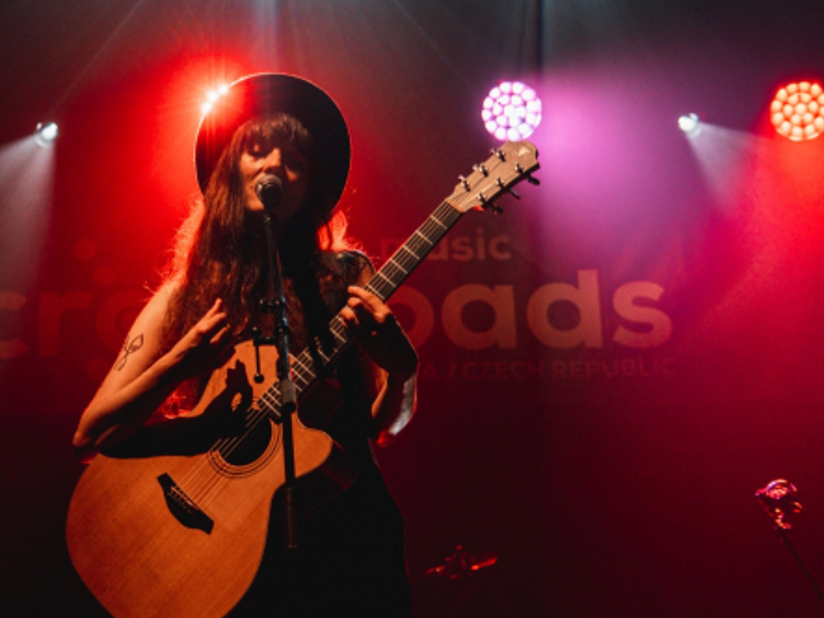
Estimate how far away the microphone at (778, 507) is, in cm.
429.7
